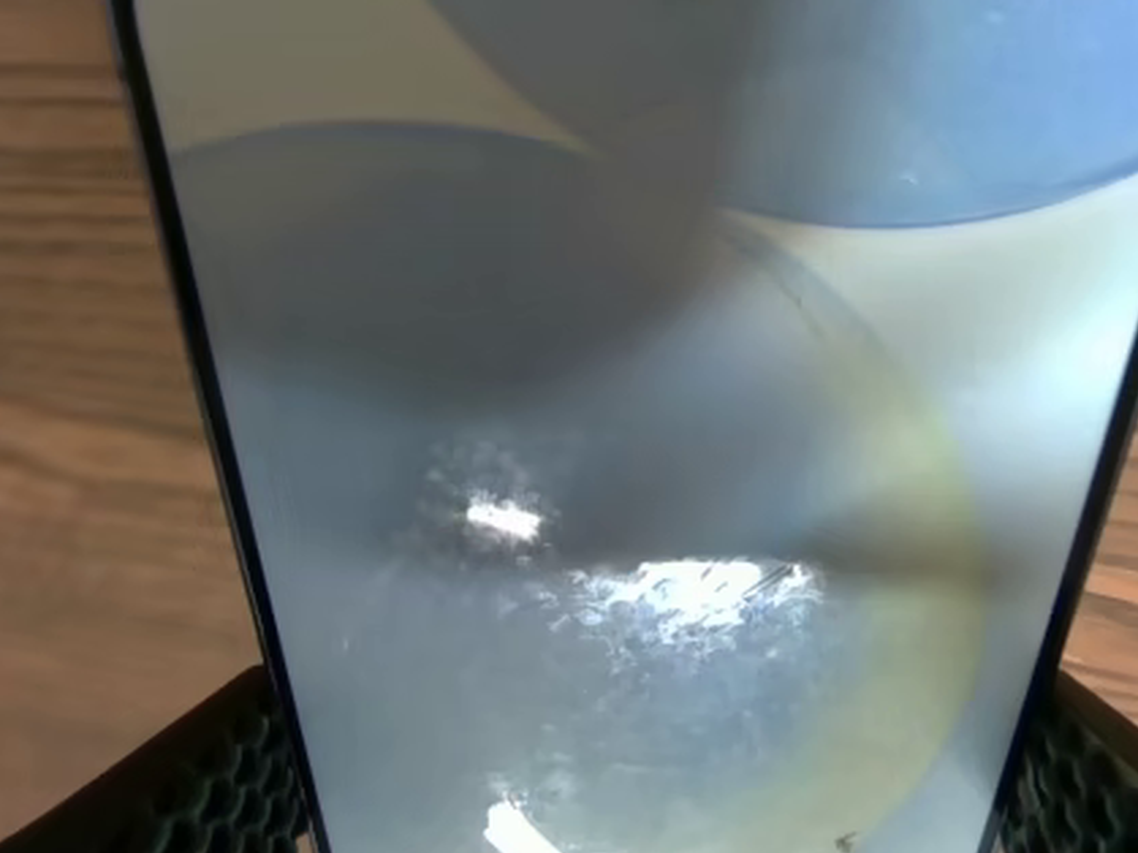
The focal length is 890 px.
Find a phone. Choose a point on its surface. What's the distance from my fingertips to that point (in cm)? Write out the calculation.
Where the fingertips would meet: at (620, 722), depth ~ 9.5 cm
Phone: at (677, 215), depth ~ 6.3 cm
Ahead = object depth - fingertip depth = 6.3 - 9.5 = -3.2 cm
Right of the fingertips ~ 0.4 cm
Down from the fingertips ~ -4.8 cm
Distance = sqrt(ahead**2 + right**2 + down**2) = sqrt((-3.2)**2 + 0.4**2 + (-4.8)**2) = 5.8 cm
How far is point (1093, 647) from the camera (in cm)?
16.0
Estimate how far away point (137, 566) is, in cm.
15.9
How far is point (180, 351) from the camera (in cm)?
13.8
